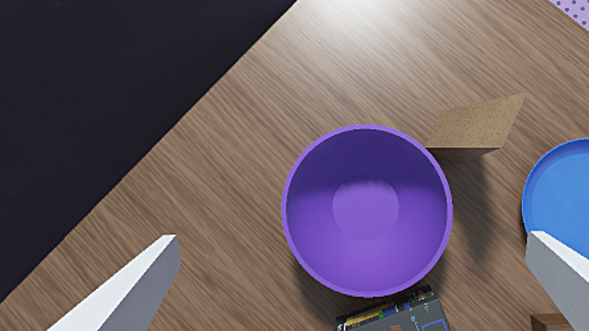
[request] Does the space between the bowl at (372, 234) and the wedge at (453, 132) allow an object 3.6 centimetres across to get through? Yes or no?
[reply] no
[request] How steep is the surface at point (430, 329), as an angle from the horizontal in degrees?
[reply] 0
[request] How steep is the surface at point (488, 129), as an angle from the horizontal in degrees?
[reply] 75
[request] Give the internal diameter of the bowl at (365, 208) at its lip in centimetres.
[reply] 14.8
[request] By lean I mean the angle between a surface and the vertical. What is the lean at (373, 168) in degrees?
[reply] 48
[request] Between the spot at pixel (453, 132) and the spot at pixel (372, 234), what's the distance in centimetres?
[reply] 13.8
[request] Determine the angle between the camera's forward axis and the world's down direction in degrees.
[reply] 10
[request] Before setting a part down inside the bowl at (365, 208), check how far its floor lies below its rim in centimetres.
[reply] 6.9
